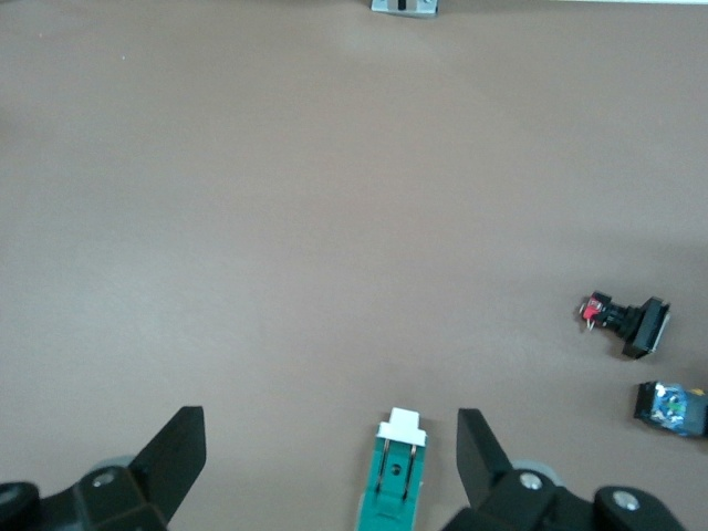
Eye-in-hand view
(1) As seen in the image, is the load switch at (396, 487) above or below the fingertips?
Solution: below
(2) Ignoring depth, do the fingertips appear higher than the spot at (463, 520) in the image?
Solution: yes
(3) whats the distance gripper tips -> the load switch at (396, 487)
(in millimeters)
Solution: 211
